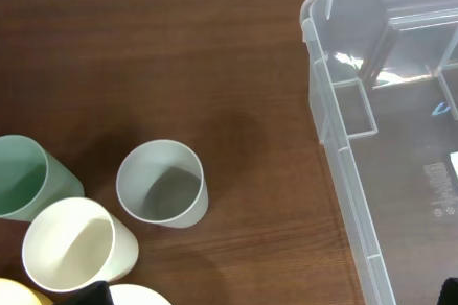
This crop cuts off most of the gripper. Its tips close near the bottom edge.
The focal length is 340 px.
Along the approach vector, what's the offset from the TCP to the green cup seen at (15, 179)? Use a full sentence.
Looking down the gripper's axis, the fingertips are behind the green cup seen at (15, 179) by 241 millimetres.
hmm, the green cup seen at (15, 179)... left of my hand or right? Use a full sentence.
To center on the green cup seen at (15, 179), the arm must translate left.
